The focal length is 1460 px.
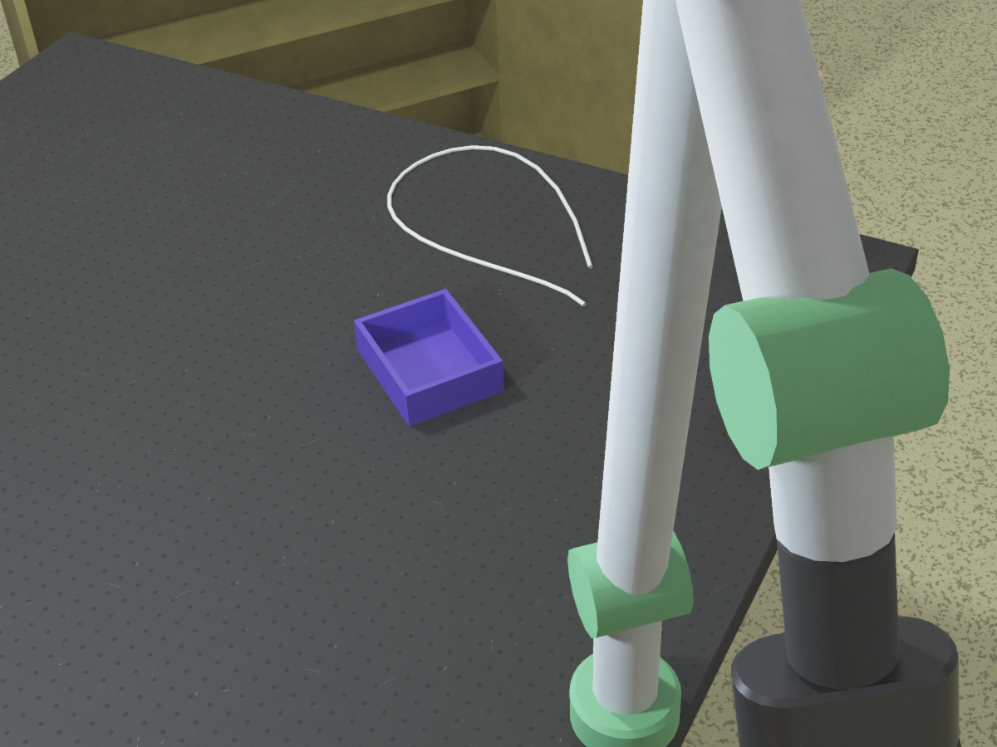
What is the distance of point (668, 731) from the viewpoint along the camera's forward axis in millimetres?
1014

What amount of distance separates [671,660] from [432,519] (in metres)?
0.23

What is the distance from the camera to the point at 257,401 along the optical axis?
131.1 cm

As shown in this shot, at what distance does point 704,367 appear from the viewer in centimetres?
132.3

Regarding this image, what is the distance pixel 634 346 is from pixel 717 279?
0.69 meters

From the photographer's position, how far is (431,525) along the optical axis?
1192 millimetres

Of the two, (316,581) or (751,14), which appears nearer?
(751,14)

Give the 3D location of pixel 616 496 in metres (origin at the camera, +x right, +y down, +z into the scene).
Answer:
(0.069, 0.072, 0.852)

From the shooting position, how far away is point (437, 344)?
1.36 m

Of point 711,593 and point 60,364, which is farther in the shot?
point 60,364

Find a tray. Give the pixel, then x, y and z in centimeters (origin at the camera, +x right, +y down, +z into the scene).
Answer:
[429, 356], at (-6.4, -1.6, 134.3)

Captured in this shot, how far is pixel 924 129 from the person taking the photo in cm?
312.8

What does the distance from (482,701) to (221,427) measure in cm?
37.7

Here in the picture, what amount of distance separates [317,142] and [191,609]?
0.66 meters

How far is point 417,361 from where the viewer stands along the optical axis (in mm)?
1339

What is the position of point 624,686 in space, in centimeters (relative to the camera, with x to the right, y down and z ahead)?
(8.5, 21.2, 98.6)

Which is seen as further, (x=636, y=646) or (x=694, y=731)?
(x=694, y=731)

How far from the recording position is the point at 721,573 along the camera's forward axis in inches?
45.02
